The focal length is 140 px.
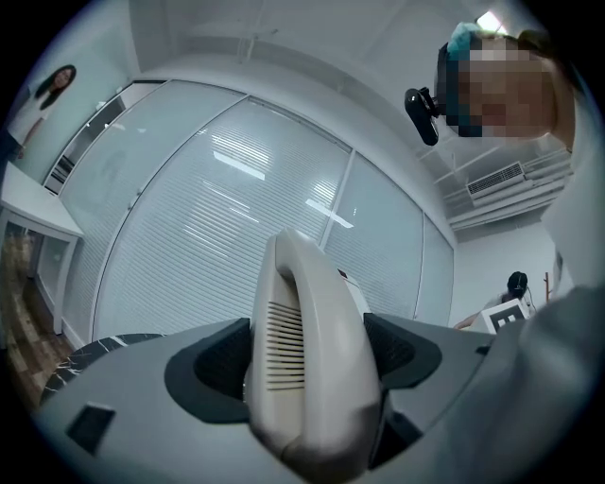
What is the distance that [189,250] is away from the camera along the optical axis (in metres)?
0.567

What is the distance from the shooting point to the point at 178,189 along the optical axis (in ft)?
1.915

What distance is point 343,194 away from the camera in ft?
3.098

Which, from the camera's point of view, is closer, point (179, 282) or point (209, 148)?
point (179, 282)

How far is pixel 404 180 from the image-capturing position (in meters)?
1.268

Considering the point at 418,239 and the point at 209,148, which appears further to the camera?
the point at 418,239

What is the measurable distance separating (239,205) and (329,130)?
1.003 m

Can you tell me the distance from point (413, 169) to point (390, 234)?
1203 mm

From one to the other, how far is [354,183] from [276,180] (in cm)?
59.8

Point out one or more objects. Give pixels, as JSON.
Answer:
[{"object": "handset", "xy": [308, 358]}]

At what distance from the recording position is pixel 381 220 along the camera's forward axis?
1017mm

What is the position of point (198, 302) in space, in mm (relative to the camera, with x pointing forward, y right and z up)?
(535, -480, -273)

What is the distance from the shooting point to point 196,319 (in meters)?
0.514

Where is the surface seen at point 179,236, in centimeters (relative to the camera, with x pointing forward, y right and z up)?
(55.7, -59.6, 3.1)

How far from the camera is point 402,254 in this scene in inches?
40.44

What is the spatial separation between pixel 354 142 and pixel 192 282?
5.207 feet

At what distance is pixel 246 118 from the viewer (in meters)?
0.813

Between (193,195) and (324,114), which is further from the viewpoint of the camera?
(324,114)
